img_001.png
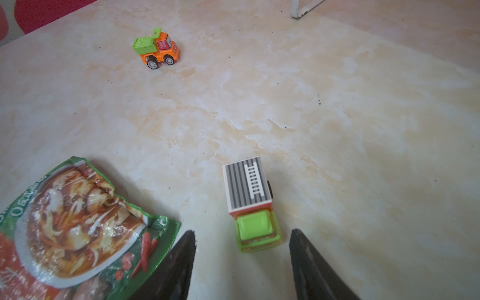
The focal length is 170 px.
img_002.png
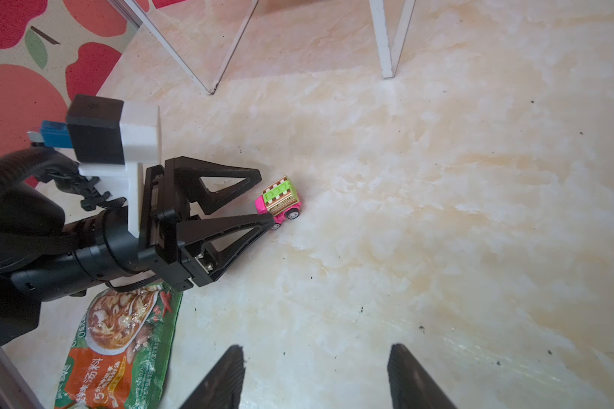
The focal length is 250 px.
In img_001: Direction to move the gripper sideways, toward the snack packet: left.
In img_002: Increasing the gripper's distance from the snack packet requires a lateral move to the right.
